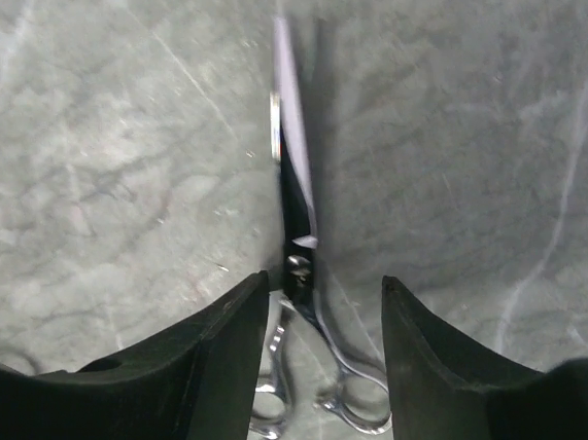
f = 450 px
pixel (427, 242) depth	14cm
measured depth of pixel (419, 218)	14cm
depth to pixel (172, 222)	15cm
